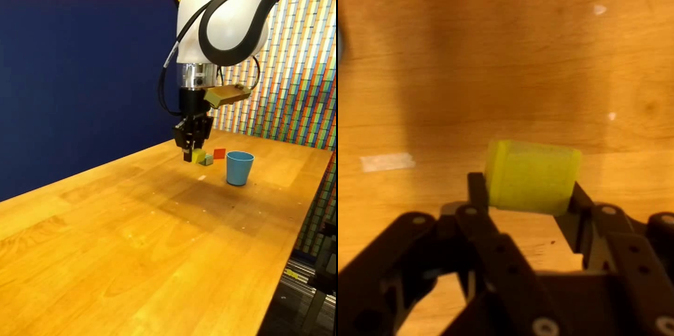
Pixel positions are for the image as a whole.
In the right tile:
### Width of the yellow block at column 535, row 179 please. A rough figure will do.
around 4 cm

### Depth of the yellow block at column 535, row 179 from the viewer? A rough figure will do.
around 14 cm

